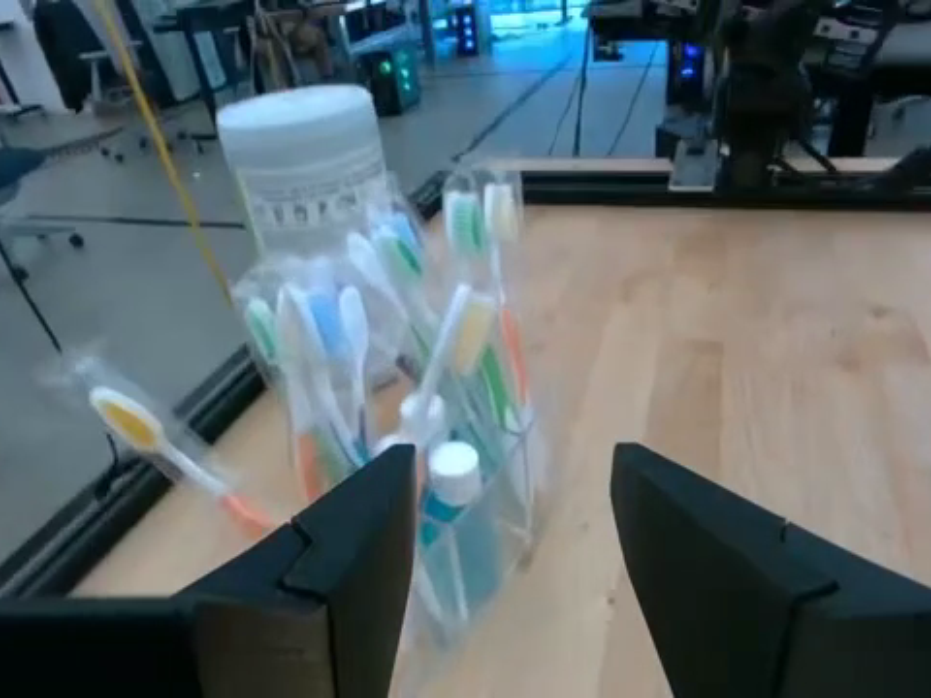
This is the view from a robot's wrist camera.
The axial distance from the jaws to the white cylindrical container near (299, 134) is 0.314 metres.
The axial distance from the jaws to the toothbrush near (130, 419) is 0.113 metres.
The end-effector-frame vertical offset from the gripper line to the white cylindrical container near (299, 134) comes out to 0.051 metres up.
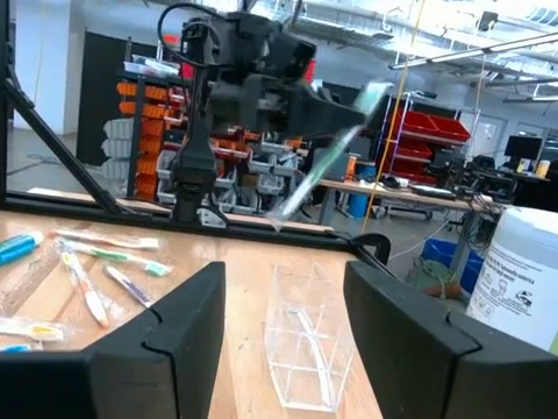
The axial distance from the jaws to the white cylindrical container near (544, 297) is 0.138 metres.
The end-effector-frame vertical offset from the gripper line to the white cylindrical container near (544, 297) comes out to 0.099 metres down.
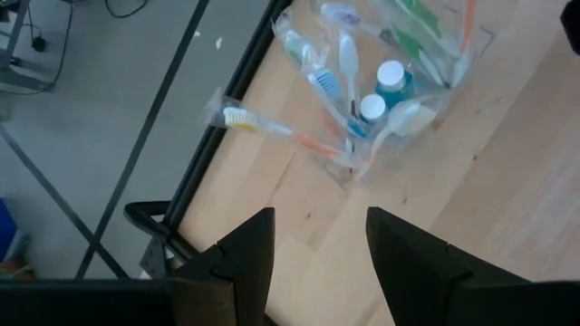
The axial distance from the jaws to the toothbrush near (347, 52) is 0.133 metres.
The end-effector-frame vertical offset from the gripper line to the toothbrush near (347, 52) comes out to 0.060 metres up.
